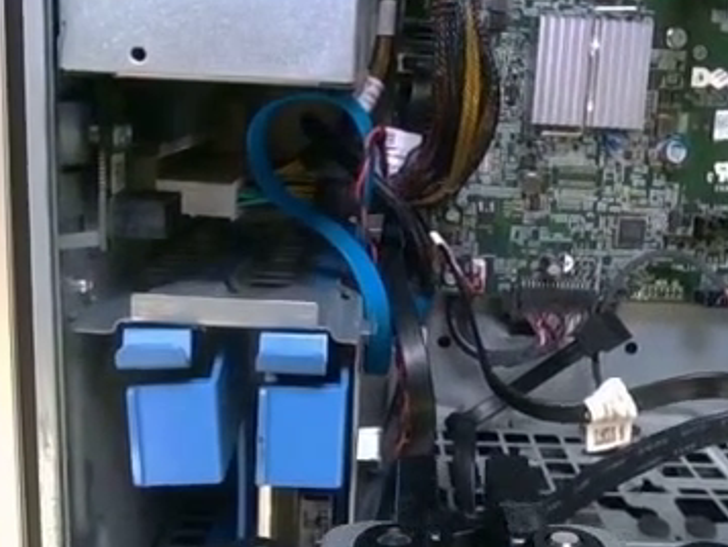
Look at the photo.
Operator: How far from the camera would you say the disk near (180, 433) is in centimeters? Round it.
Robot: 20cm
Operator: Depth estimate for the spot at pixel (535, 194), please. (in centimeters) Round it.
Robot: 32cm
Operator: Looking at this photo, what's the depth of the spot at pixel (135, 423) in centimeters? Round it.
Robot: 20cm
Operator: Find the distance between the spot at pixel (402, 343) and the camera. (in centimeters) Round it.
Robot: 23cm
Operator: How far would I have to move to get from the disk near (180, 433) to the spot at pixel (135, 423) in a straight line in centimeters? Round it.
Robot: 1cm
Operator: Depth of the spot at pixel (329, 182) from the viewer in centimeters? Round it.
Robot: 25cm
